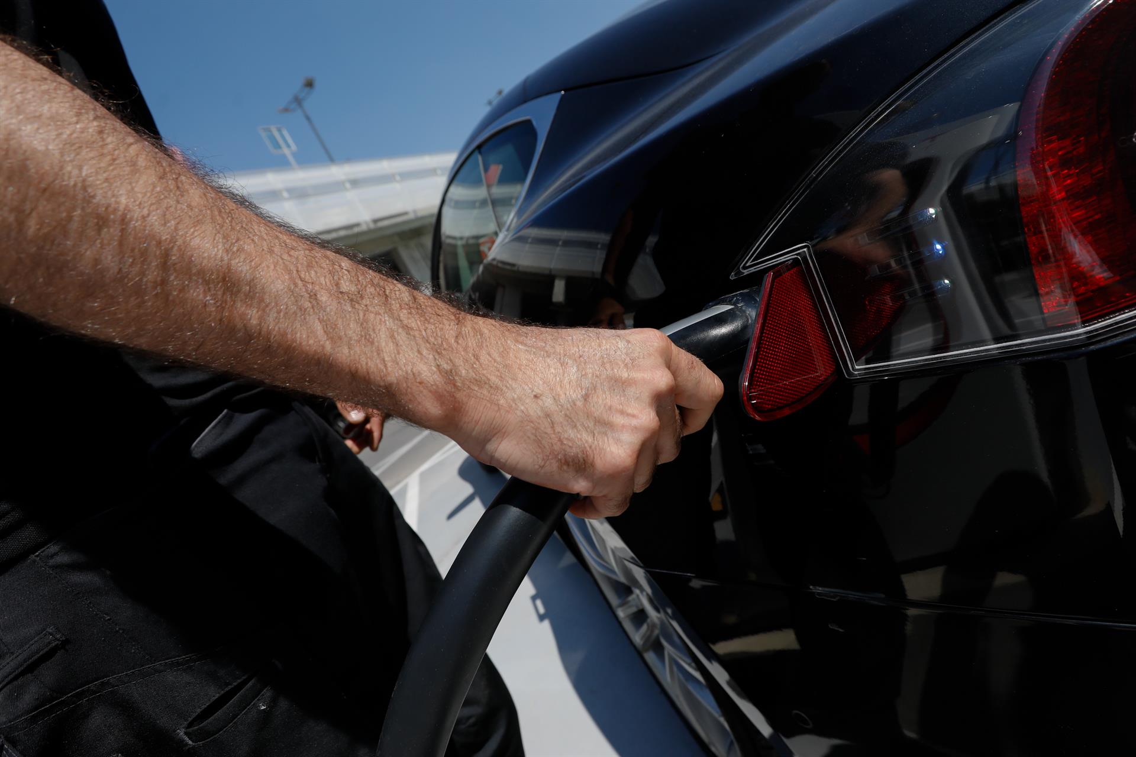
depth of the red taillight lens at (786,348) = 30.0 cm
